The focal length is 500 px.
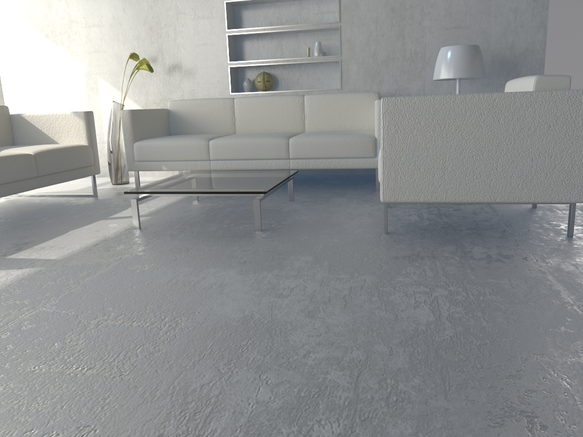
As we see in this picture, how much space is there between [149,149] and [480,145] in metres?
2.37

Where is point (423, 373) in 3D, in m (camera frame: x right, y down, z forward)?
(0.28, 0.33, 1.09)

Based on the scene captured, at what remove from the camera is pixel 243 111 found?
400 cm

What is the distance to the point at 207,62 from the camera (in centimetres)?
422

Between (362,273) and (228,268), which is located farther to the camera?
(228,268)

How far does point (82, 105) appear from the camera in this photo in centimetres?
454

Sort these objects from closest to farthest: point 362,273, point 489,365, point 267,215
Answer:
point 489,365
point 362,273
point 267,215

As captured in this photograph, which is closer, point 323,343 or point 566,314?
point 323,343

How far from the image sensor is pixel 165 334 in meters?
1.33

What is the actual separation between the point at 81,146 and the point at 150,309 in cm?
224

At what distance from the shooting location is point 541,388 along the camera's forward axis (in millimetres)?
1015

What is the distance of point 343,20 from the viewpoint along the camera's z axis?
3.92 meters

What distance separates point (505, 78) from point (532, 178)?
2.08m

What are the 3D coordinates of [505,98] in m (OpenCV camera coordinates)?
(0.83, -0.47, 1.96)

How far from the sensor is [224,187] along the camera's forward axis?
251 centimetres

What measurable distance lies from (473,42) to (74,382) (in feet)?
11.9

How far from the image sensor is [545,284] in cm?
157

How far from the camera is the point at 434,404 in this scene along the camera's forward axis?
3.20 feet

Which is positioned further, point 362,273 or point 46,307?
point 362,273

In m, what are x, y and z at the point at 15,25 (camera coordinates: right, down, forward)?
(-2.46, -1.72, 4.51)

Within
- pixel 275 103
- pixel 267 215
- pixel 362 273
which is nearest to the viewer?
pixel 362 273

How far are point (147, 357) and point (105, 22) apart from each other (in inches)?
154

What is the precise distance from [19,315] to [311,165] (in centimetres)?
221
